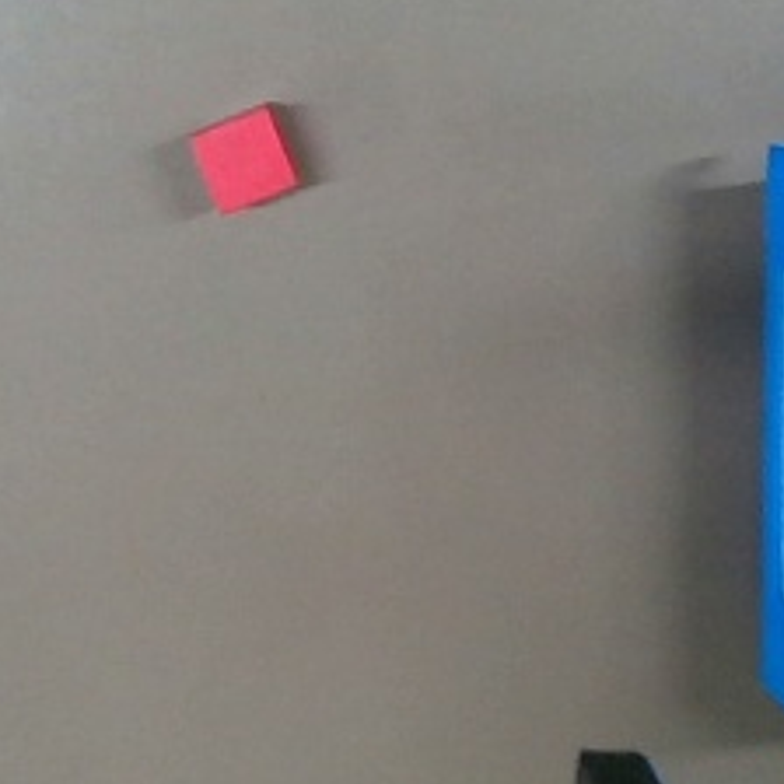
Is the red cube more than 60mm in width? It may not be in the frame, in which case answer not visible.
no
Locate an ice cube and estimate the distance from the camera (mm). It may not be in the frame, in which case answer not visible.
not visible
